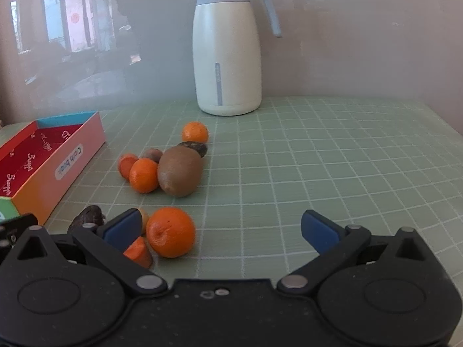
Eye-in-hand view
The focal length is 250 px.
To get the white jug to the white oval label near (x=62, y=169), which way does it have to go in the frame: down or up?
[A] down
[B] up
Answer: A
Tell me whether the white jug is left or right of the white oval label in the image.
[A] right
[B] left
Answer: A
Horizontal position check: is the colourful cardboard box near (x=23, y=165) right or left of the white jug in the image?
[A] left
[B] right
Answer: A
